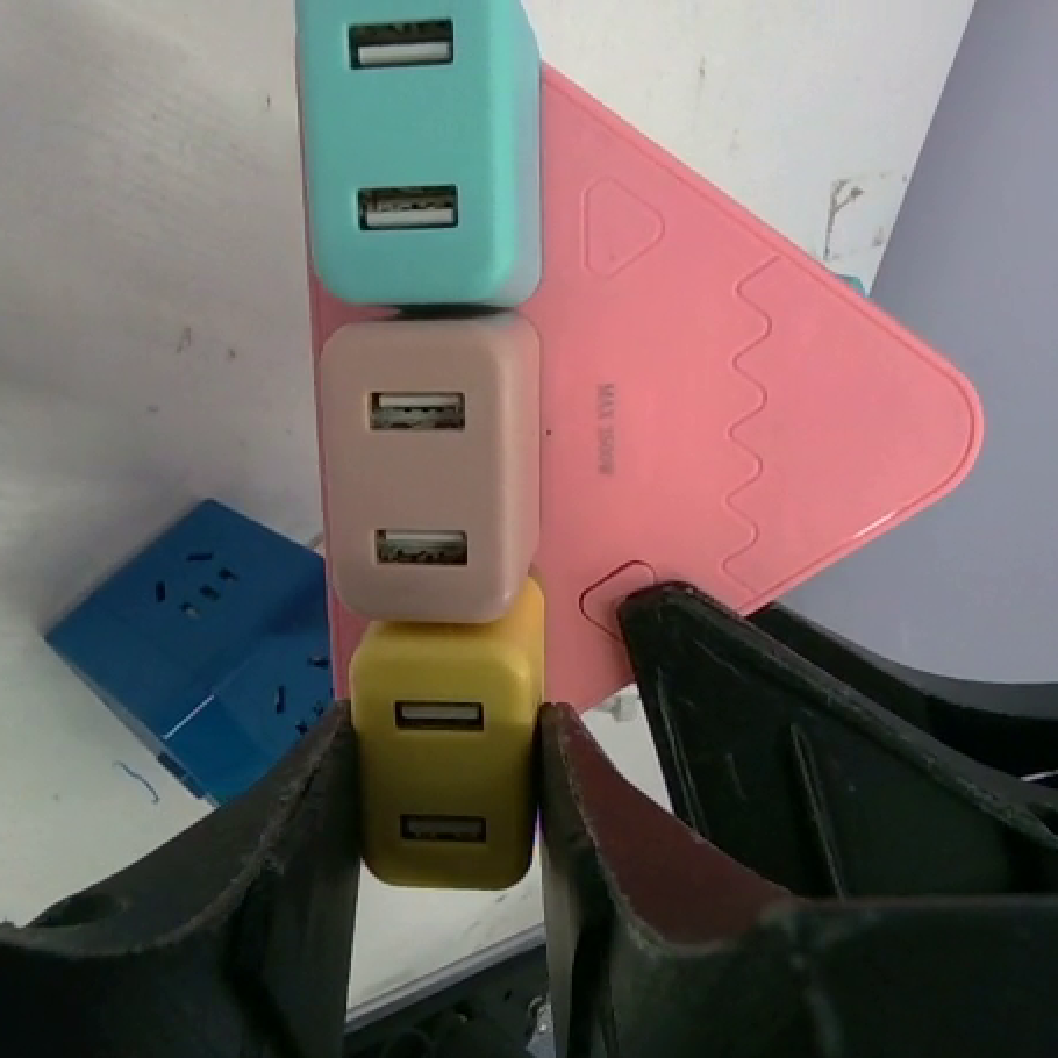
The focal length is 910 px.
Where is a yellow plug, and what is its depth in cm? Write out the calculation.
Position in the image: (447, 696)
Edge pixels: (359, 734), (533, 734)
Size in pixels = 533 − 359 = 174 px
Physical size ≈ 2.4 cm
Depth = focal length × physical size / size in pixels = 910 × 2.4 / 174 = 12.6 cm
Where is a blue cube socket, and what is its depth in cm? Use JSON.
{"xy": [422, 91], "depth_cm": 10.5}
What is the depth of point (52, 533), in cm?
23.0
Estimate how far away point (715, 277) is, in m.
0.15
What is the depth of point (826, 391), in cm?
15.1
